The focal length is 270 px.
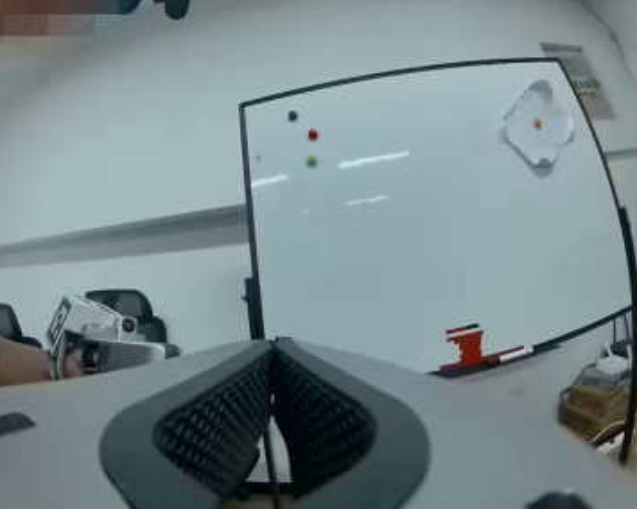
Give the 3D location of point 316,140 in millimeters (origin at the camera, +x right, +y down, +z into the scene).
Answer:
(0, -335, 754)

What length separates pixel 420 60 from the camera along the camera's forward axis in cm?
116.7

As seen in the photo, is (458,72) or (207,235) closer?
(458,72)

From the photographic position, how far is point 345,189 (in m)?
0.74

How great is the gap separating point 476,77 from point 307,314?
0.91 m

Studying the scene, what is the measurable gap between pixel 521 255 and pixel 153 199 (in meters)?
1.51

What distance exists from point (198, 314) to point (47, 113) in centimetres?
199.4

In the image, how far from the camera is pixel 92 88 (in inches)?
49.53

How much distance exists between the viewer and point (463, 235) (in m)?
0.71

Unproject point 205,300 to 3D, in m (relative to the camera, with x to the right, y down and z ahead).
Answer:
(-0.520, 0.225, 1.201)

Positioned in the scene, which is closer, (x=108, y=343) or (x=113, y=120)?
(x=108, y=343)

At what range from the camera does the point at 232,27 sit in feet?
4.03

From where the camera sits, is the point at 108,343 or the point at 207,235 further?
the point at 207,235

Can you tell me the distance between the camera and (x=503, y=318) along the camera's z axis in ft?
2.25

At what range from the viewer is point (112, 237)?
1.24 metres

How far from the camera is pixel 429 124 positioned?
2.385 ft

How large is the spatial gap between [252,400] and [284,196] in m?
0.70

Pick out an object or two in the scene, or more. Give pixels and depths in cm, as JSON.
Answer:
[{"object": "whiteboard marker", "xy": [517, 352], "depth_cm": 66.8}, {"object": "red block", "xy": [467, 343], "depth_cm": 69.3}]
